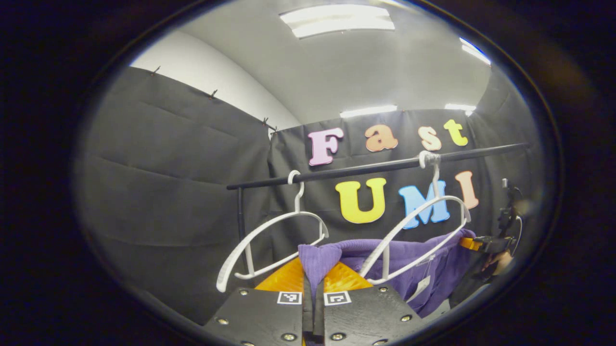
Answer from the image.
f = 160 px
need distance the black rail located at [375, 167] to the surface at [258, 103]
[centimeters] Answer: Roughly 199.7 centimeters in a straight line.
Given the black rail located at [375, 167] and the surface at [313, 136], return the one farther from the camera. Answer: The surface at [313, 136] is farther.
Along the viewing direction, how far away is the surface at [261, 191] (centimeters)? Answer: About 109.6 centimeters from the camera.
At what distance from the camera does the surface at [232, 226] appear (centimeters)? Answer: Somewhere near 81.9 centimeters.
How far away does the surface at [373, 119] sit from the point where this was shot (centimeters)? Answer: 106.3 centimeters from the camera.
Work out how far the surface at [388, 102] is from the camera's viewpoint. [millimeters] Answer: I'd estimate 2294 millimeters.
